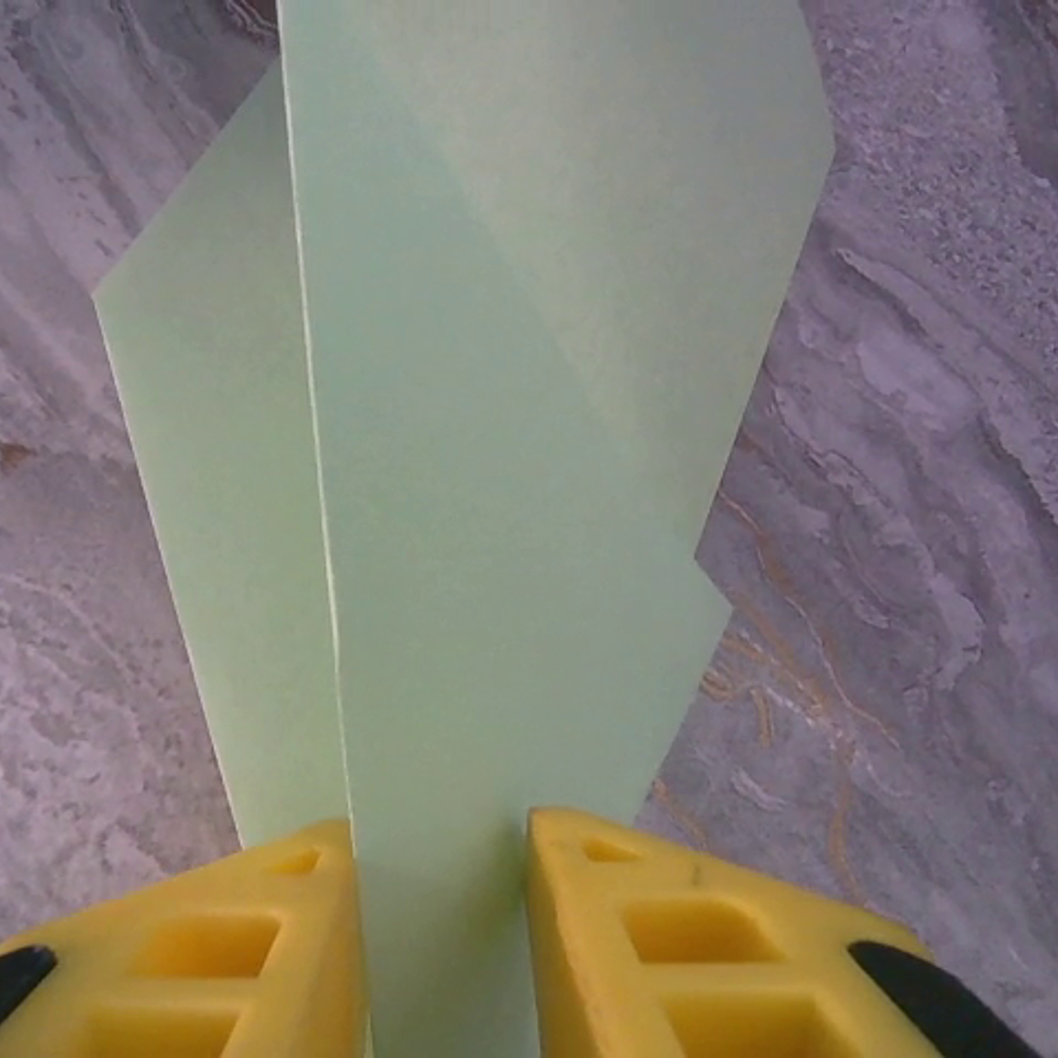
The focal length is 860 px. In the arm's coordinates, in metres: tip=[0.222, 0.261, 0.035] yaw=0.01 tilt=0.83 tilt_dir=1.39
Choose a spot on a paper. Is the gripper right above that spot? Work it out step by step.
Paper: pixel (486, 439)
Going straight down, the gripper lands at: (453, 855)
Gap right in the picture: about 0.003 m
Gap up in the picture: about 0.045 m
Picture right, in the arm's axes = (cos(yaw), sin(yaw)) = (cos(0.01), sin(0.01)) = (1.000, 0.010)
Picture up, in the arm's axes = (-sin(yaw), cos(yaw)) = (-0.010, 1.000)
Move = gap right * picture right + gap up * picture up = 0.003 * (1.000, 0.010) + 0.045 * (-0.010, 1.000) = (0.003, 0.045) m
Goal = tip + move = (0.222, 0.261) + (0.003, 0.045) = (0.225, 0.306) m
Length of the move = sqrt(0.003^2 + 0.045^2) = 0.045 m
Lined up (within 0.02 m)? 0.045 >= 0.02, so no
